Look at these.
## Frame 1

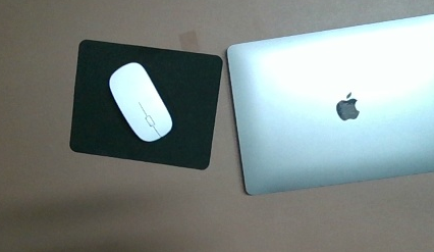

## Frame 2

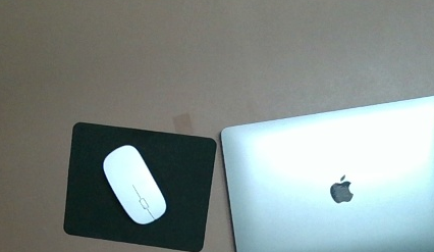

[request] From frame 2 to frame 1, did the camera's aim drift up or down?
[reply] Down
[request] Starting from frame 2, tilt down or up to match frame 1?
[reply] Down
